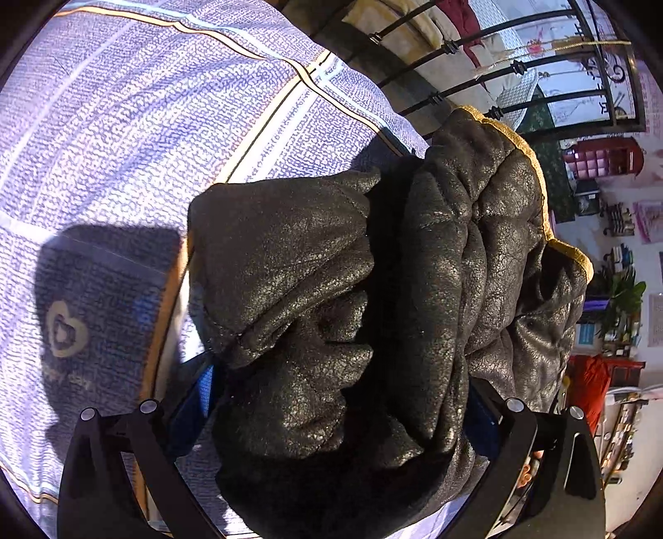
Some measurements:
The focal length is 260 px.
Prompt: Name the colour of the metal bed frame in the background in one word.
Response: Black

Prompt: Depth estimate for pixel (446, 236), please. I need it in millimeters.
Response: ~81 mm

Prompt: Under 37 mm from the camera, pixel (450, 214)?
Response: no

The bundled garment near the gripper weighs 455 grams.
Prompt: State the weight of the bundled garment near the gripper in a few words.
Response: 455 grams

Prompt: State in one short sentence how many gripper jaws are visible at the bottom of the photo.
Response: There are two gripper jaws visible.

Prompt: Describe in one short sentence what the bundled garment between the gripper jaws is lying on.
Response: It is lying on a patterned bedspread with stripes.

